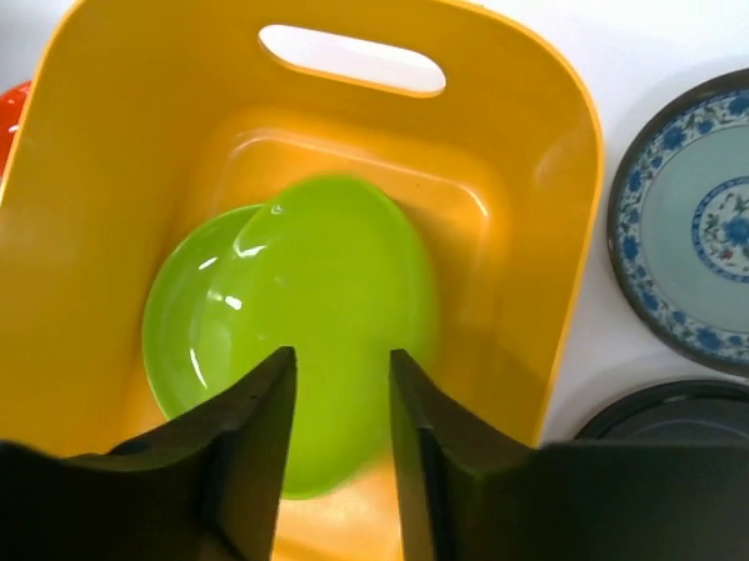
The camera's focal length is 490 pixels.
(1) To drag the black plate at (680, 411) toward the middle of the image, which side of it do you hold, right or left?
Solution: Left
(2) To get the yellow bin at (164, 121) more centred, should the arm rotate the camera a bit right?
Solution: No
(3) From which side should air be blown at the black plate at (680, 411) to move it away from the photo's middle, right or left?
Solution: Left
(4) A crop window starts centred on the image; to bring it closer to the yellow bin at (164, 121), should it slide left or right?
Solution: Left
